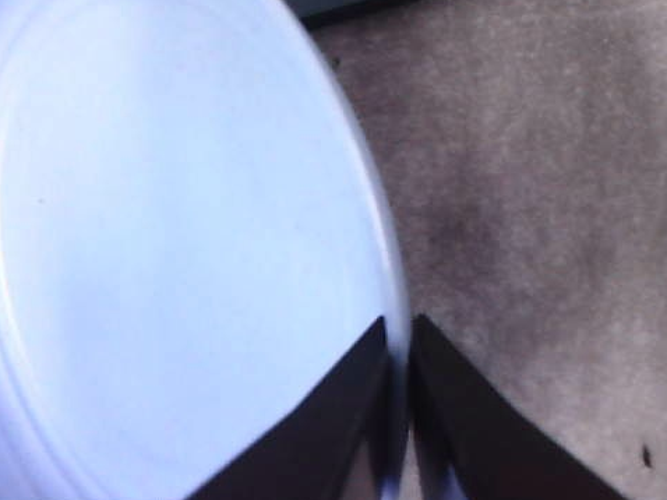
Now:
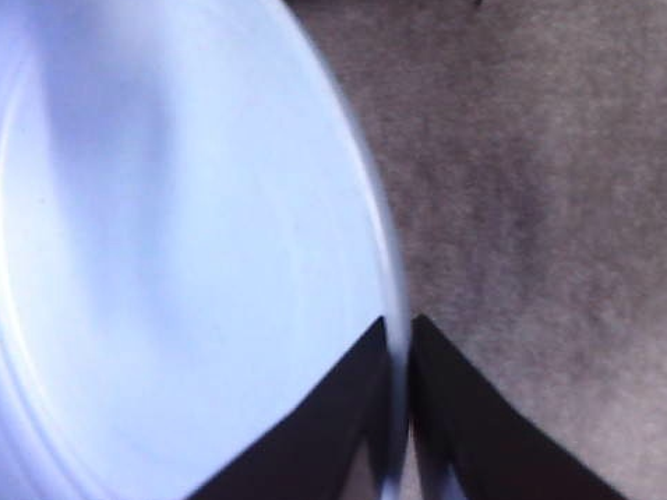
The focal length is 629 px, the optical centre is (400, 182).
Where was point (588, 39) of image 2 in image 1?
[430, 90]
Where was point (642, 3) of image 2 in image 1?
[471, 55]
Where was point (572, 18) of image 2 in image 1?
[416, 73]
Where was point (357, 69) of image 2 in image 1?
hidden
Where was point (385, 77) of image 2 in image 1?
hidden
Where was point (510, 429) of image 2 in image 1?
on the gripper
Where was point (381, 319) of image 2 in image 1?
on the gripper
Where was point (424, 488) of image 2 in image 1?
on the gripper
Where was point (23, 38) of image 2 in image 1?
out of view
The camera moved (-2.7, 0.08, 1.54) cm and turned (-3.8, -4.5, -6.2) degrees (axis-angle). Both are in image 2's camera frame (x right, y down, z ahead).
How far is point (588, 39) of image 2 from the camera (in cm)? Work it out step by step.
Same point in image 1: (430, 90)
Lens distortion: small
With the camera's turn undone = (430, 90) rotated by (3.8, 4.5, 6.2) degrees = (493, 53)
Shift in x = 493 − 588 = -95 px
Pixels from centre = 493 − 400 = 93 px
Depth = (focal length × move right − pixels from centre × move ahead) / shift = (629 × (-2.7) − 93 × 1.54) / (-95) = (-1698.3 − 143.22) / (-95) = -1841.52 / (-95) = 19.4 cm
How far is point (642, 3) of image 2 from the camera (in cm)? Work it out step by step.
Same point in image 1: (471, 55)
Lens distortion: small
With the camera's turn undone = (471, 55) rotated by (3.8, 4.5, 6.2) degrees = (539, 20)
Shift in x = 539 − 642 = -103 px
Pixels from centre = 539 − 400 = 139 px
Depth = (focal length × move right − pixels from centre × move ahead) / shift = (629 × (-2.7) − 139 × 1.54) / (-103) = (-1698.3 − 214.06) / (-103) = -1912.36 / (-103) = 18.6 cm
